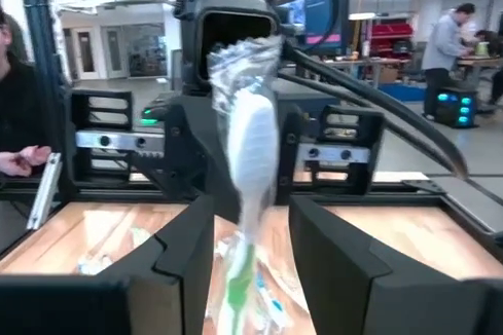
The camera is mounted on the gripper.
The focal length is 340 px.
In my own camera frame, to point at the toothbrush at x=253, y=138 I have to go up.
